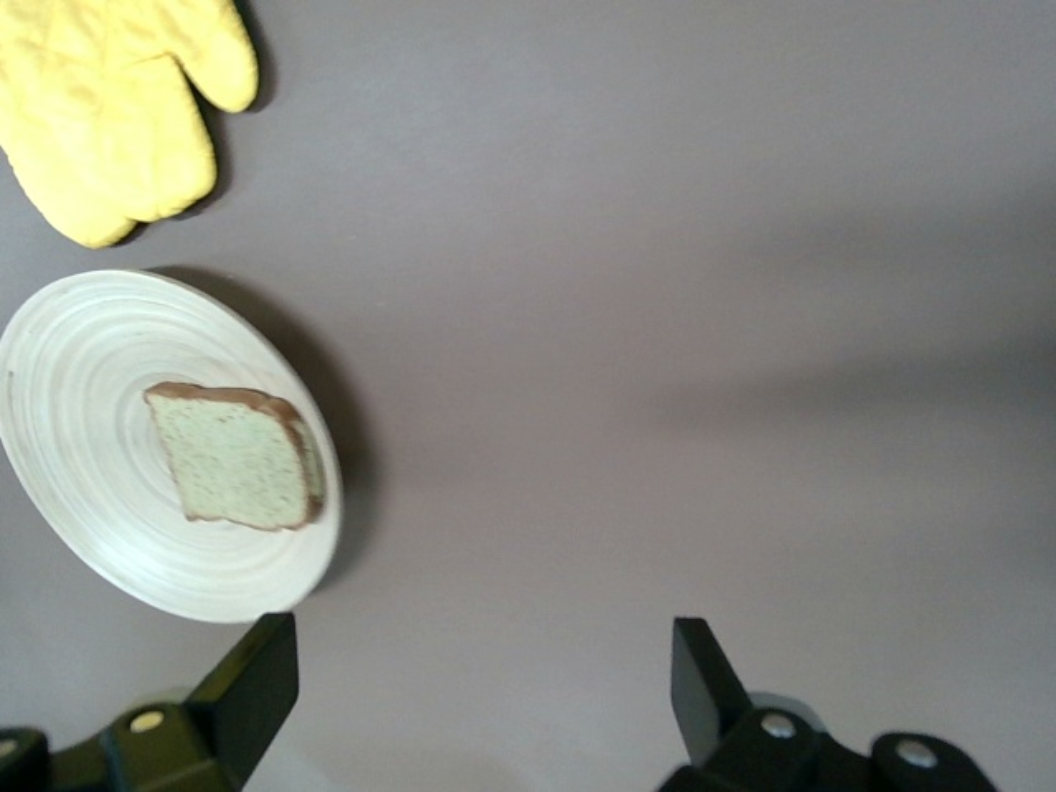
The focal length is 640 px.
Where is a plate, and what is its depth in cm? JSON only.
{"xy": [96, 337], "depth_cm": 47.2}
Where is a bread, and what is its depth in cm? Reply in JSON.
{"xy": [240, 446], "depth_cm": 45.8}
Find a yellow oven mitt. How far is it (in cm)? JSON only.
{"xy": [104, 139], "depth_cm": 41.0}
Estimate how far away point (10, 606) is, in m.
0.661
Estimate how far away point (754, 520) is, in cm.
43.1
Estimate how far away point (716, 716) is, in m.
0.113
